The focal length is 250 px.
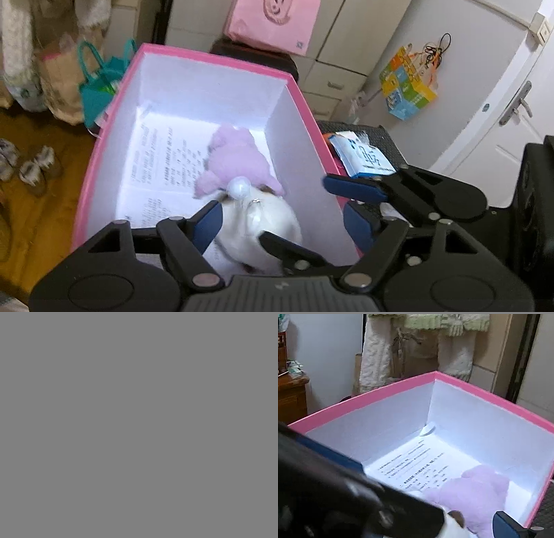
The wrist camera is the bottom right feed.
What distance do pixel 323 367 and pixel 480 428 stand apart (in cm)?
130.3

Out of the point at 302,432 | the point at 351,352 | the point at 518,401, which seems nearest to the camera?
the point at 302,432

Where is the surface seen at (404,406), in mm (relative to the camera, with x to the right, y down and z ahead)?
(-15, -26, 338)

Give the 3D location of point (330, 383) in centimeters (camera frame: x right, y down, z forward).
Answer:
(-53.4, -27.4, 150.2)

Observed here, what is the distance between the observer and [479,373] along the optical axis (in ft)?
4.123

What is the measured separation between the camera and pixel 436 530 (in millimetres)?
98

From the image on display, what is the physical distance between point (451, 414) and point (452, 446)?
0.169 feet

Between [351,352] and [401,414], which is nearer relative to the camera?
[401,414]

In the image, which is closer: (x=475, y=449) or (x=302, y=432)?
(x=302, y=432)

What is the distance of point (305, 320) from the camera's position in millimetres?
1203

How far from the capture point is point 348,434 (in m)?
0.272

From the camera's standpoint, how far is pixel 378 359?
958 mm

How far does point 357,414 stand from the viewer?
0.272m

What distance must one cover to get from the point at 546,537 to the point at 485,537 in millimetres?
174

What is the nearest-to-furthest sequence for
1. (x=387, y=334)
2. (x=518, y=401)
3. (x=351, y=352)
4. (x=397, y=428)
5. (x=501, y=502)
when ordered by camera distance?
(x=501, y=502)
(x=397, y=428)
(x=387, y=334)
(x=518, y=401)
(x=351, y=352)

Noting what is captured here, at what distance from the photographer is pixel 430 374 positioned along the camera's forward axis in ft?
1.151

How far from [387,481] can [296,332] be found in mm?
1240

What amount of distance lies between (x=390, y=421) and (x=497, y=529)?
0.232 m

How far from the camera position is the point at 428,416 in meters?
0.398

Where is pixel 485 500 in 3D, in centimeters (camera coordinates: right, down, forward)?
(7.5, 8.1, 25.7)

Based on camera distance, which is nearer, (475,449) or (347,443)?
(347,443)

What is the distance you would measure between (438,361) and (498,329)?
34.8cm

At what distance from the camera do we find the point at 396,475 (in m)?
0.324
